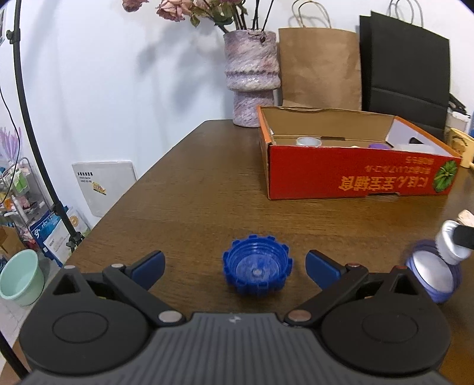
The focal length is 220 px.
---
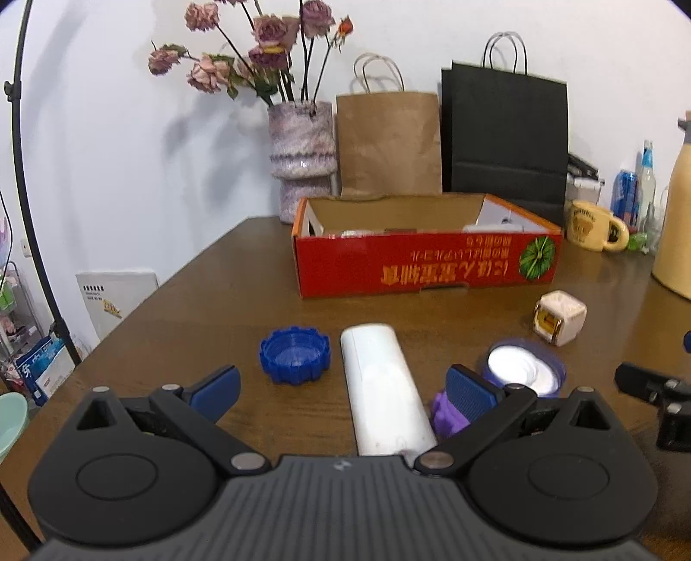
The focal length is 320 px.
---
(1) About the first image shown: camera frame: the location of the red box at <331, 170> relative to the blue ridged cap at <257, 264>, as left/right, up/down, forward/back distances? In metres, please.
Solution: Right by 0.091 metres; up by 0.084 metres; forward by 0.061 metres
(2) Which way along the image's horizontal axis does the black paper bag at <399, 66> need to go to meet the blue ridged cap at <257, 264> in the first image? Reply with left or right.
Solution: Left
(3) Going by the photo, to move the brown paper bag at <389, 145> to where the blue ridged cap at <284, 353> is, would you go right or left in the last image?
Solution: Left
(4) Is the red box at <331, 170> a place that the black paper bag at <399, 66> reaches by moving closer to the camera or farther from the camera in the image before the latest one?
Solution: Closer
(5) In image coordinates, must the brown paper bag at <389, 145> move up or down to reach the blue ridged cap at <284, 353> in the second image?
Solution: Down
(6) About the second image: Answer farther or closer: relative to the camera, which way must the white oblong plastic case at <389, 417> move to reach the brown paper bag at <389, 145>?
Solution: Farther
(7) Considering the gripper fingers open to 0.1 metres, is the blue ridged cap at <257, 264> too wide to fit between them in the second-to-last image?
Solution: No
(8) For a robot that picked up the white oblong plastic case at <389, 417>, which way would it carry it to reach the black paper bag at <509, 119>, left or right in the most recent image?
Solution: Right
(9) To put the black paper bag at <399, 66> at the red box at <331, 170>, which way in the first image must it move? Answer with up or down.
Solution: Down
